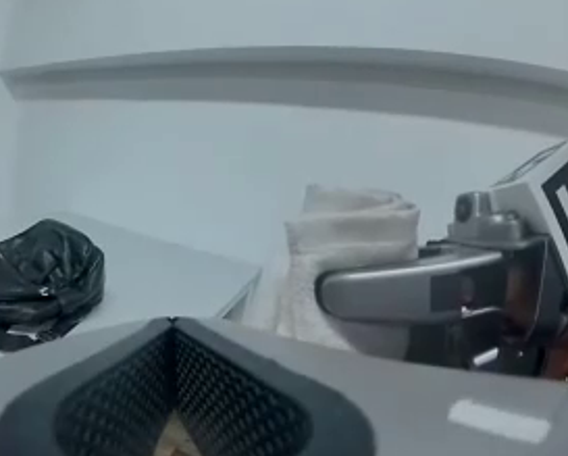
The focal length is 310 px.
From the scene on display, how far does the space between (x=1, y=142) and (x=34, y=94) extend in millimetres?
373

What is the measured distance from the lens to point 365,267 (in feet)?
0.63

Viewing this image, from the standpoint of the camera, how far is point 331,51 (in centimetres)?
92.0

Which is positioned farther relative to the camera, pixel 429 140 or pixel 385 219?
pixel 429 140

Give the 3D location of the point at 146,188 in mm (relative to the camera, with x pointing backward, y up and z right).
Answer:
(-1225, 158, -569)

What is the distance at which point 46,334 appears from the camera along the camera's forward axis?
441 millimetres

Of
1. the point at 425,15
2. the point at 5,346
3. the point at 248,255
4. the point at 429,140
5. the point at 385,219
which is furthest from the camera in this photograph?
the point at 248,255

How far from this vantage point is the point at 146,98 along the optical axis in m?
1.17

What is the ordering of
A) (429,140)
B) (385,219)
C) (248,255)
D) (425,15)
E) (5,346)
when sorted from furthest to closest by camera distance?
(248,255), (429,140), (425,15), (5,346), (385,219)

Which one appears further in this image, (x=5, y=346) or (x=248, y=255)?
(x=248, y=255)

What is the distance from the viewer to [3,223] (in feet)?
2.75

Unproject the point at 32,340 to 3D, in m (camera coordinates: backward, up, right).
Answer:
(-0.404, -0.210, -0.392)

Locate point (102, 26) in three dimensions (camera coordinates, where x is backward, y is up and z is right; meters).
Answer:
(-0.986, 0.853, -0.714)

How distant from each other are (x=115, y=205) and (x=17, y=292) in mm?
898

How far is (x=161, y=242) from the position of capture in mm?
1195

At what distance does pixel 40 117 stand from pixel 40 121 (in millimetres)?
25

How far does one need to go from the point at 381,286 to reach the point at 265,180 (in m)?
0.99

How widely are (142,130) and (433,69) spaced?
1134mm

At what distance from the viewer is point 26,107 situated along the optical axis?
129.8 cm

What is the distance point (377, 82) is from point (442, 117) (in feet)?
0.79

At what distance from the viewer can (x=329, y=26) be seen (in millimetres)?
873

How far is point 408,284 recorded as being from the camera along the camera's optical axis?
0.598 ft

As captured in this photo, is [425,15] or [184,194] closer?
[425,15]
